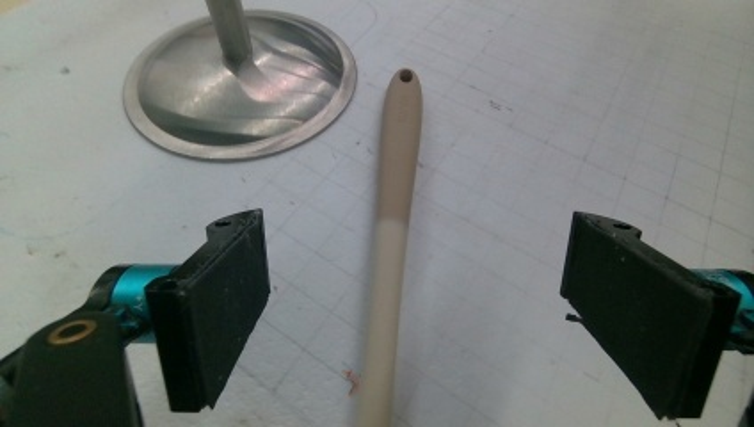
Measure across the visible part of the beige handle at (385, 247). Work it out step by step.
Actual size ≈ 1.5 cm
Endpoints: (373, 247), (403, 249)
Apparent size = √((403 - 373)² + (249 - 247)²) = 30 px
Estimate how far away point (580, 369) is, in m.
0.16
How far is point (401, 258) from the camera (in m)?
0.18
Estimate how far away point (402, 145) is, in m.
0.22
